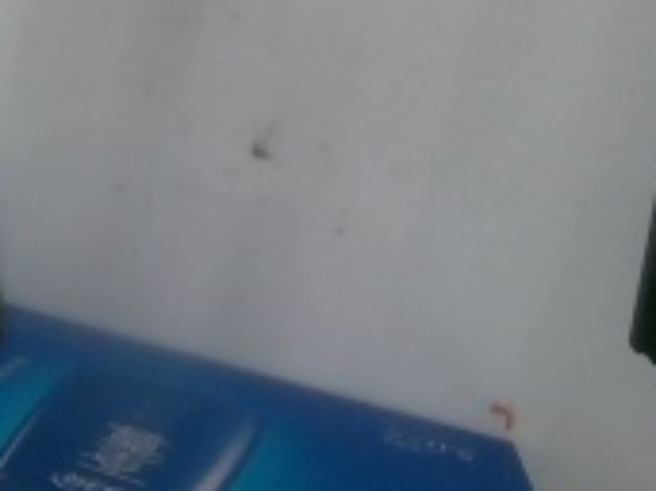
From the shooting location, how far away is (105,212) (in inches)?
12.69

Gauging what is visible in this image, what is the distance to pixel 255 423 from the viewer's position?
0.275 metres

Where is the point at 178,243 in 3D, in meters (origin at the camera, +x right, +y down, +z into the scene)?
(-0.059, -0.001, 0.323)

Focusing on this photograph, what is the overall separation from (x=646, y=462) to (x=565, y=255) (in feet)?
0.270

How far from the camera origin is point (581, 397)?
325 millimetres

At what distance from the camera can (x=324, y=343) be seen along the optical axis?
0.326 m

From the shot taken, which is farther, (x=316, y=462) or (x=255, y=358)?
(x=255, y=358)

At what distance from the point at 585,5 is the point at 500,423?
15.7cm

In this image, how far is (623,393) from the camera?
0.324m

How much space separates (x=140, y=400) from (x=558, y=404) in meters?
0.157

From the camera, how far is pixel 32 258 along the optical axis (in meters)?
0.326

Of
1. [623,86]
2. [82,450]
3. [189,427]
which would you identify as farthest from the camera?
[623,86]

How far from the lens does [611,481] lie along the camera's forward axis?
0.329 meters

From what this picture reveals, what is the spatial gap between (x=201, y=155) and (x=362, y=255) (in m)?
0.072

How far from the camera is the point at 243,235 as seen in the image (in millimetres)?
321

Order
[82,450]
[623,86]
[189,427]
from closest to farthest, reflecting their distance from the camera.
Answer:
[82,450]
[189,427]
[623,86]

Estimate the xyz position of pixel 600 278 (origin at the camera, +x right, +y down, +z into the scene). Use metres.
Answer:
(0.098, 0.011, 0.319)

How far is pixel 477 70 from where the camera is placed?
0.310 metres

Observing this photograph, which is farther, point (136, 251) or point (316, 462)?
point (136, 251)

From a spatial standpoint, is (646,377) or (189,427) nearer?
(189,427)

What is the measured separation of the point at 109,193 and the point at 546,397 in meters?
0.183

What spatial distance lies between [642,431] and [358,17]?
0.185 meters

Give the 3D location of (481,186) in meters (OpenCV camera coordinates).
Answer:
(0.056, -0.023, 0.315)
